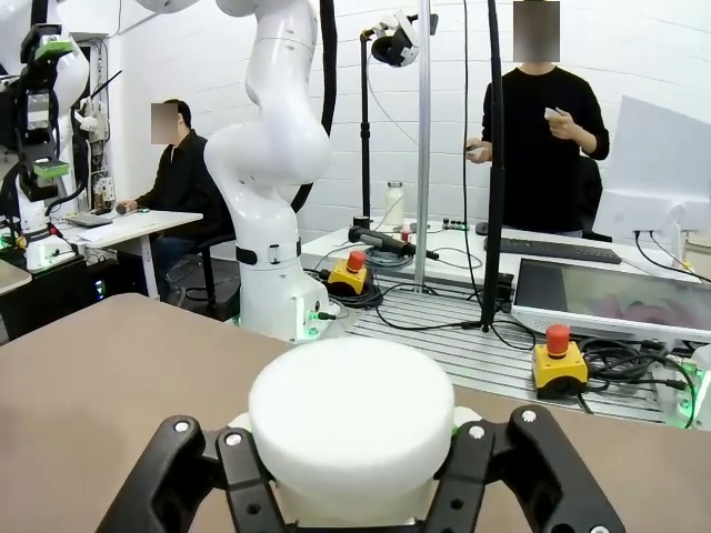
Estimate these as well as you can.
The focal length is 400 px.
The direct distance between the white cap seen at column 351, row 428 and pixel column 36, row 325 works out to 157.7 centimeters.
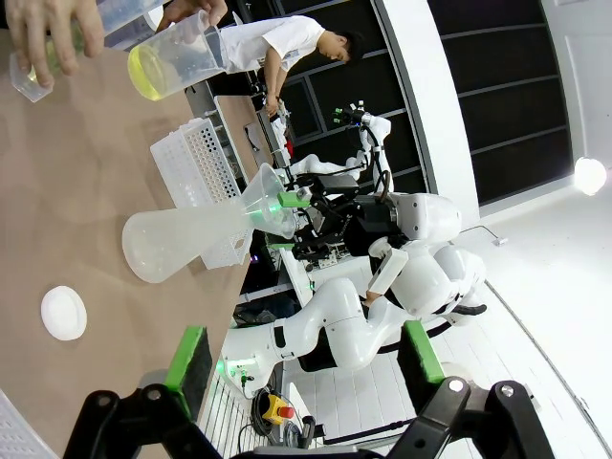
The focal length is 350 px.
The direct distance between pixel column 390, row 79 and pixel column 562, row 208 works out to 315.7 centimeters.
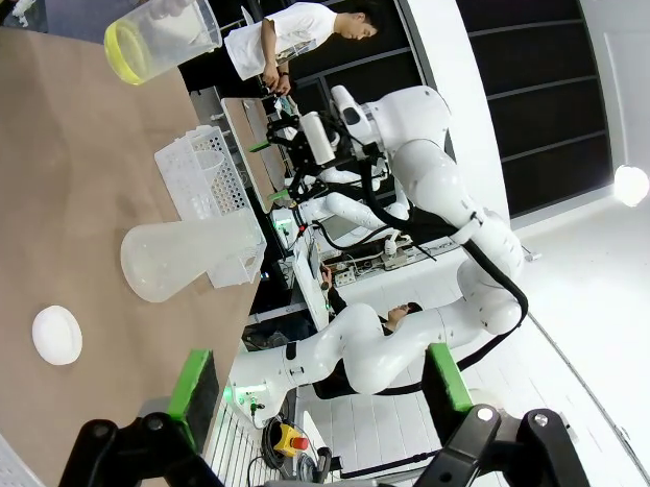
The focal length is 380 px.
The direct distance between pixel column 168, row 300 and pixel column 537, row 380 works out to 309.4 centimeters.
